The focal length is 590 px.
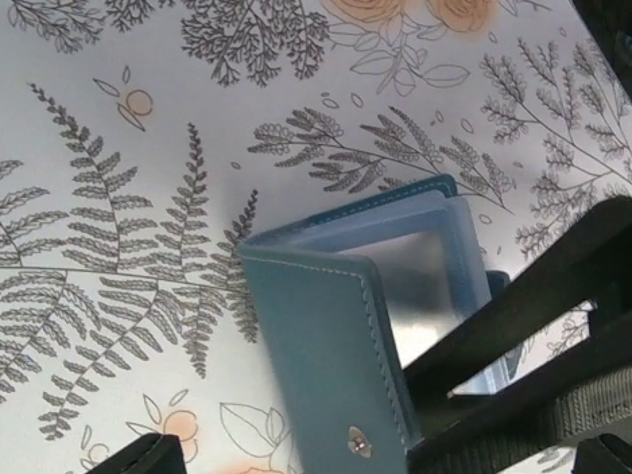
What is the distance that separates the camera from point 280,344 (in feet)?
0.588

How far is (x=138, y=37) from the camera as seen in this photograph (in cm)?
17.8

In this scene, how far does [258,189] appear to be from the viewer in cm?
19.3

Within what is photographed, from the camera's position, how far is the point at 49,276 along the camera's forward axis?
6.77 inches

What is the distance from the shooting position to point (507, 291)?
13.6cm

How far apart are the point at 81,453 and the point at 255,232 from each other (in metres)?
0.084

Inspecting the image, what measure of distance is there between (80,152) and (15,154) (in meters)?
0.016

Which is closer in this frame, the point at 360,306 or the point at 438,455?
the point at 438,455

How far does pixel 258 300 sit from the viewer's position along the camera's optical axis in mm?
183

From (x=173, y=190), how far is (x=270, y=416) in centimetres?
8.1

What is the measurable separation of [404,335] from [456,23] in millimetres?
118

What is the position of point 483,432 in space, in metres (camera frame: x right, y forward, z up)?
(0.031, 0.106, -0.037)

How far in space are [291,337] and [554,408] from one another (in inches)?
3.43

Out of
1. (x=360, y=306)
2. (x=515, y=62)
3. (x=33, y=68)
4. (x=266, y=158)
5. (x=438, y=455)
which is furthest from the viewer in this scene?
(x=515, y=62)

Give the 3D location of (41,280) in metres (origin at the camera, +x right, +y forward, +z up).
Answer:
(-0.077, 0.171, -0.012)

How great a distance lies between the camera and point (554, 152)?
0.239 metres

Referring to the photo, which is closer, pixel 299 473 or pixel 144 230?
pixel 144 230

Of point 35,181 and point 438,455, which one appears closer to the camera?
point 438,455

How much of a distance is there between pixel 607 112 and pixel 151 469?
9.55 inches

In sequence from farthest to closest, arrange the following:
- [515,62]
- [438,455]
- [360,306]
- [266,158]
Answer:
[515,62] → [266,158] → [360,306] → [438,455]

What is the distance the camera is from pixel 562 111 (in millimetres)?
239

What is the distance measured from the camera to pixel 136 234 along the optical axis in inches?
7.09

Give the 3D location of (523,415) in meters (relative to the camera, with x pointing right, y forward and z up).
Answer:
(0.038, 0.102, -0.032)
